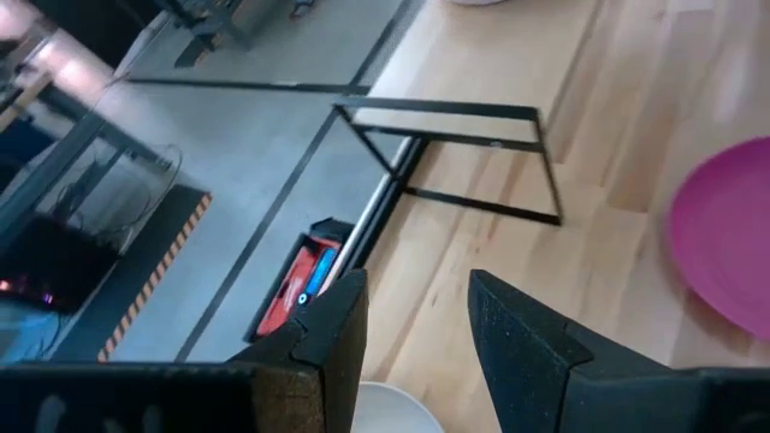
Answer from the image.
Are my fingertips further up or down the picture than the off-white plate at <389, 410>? up
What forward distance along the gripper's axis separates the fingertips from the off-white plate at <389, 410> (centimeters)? 20.6 centimeters
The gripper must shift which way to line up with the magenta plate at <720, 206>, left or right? right
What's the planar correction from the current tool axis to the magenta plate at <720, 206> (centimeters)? right 28.9 centimeters / down 5.1 centimeters
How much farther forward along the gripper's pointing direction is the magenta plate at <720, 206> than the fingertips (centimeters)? 23.5 centimeters
